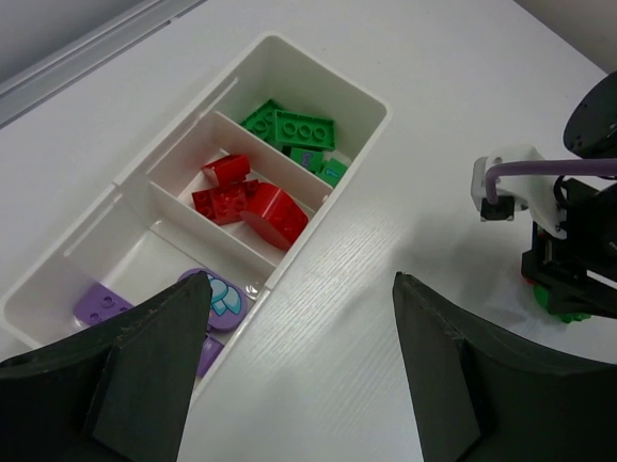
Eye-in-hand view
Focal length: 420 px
In the image, should the small purple plastic lego brick seen at x=99, y=305 move up or down to reach the green lego seen at x=311, y=132?
up
Keeping the gripper fixed, which way in the image must the small purple plastic lego brick seen at x=99, y=305 be moved to line up with it: left or right?
right
Which way across the photo must the green lego seen at x=311, y=132 be dragged so that it reaches the small purple plastic lego brick seen at x=99, y=305? Answer right or left.
left
